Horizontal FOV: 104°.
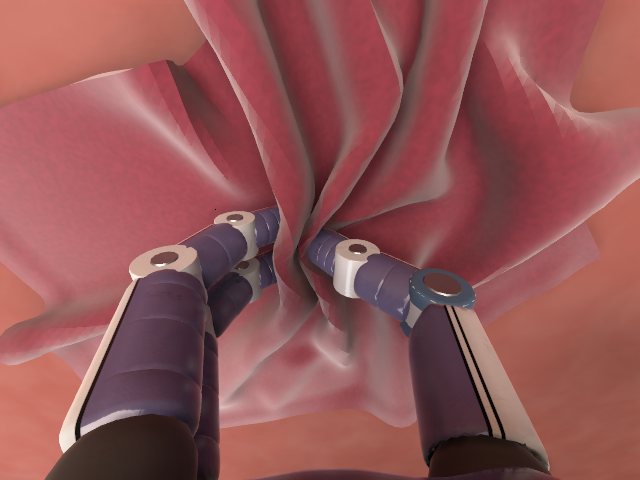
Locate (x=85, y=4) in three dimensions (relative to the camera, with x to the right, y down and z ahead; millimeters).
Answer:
(-89, -89, 95)

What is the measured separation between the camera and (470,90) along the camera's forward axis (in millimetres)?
104

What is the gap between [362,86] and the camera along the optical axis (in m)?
0.089

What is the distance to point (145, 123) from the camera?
0.108 metres

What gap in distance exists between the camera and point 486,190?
0.124 metres

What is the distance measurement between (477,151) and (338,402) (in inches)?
8.34

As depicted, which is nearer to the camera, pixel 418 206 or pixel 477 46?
pixel 477 46

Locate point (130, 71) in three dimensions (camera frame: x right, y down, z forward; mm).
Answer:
(-64, -57, 84)

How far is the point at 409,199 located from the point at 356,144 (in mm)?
35

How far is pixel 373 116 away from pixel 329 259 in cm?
5.7

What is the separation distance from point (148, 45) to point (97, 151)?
2.08 inches

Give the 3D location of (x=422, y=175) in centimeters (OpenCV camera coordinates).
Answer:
(4.2, -2.6, 10.2)

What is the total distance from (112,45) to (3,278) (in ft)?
0.519

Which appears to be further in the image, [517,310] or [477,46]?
[517,310]

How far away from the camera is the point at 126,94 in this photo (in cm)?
9.4

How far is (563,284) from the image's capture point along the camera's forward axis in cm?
16.7

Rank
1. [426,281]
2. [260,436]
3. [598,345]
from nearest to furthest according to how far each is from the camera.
1. [426,281]
2. [598,345]
3. [260,436]

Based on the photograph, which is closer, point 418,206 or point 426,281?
point 426,281

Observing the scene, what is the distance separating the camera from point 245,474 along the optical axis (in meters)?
0.292

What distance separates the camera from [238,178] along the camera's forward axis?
11.5 cm

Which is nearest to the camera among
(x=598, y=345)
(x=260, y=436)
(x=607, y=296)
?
(x=607, y=296)

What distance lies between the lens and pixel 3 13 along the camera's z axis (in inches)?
3.76

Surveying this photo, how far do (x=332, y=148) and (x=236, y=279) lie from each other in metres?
0.072
